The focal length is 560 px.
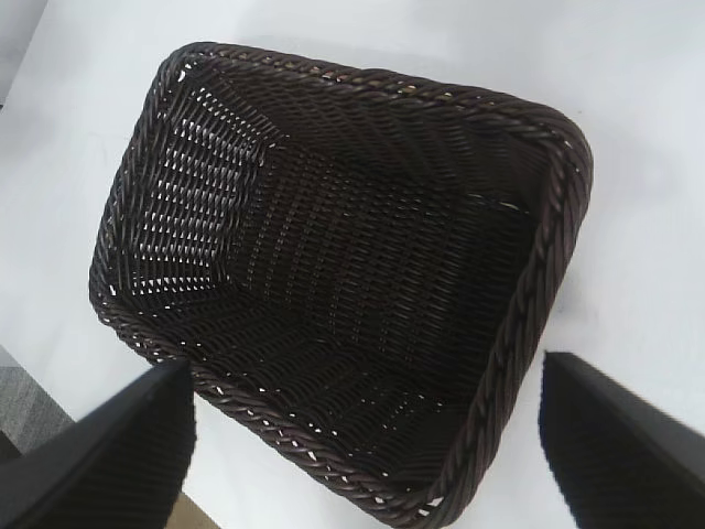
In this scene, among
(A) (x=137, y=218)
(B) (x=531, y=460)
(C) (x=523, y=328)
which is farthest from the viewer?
(A) (x=137, y=218)

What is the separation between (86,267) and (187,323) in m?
0.236

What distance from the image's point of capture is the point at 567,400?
108mm

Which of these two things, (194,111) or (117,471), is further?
(194,111)

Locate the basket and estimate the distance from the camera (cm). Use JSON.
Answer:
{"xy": [518, 331], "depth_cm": 21.3}

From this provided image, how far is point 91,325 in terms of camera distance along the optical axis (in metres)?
0.514

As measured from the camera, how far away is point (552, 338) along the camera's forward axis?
31.2 centimetres

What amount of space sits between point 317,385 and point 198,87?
0.215 meters

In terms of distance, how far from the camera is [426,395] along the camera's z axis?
0.329m

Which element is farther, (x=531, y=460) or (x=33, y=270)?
(x=33, y=270)

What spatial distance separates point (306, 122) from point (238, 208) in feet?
0.325

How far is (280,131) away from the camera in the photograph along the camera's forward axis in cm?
42.4

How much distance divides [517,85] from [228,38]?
27.5cm

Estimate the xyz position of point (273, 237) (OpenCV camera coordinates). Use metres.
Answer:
(-0.060, -0.011, 0.411)

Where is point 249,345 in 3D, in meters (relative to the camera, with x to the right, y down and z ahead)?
(-0.063, 0.055, 0.335)

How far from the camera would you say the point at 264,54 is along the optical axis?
326mm

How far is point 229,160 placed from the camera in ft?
1.382

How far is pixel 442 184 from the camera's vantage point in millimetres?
353
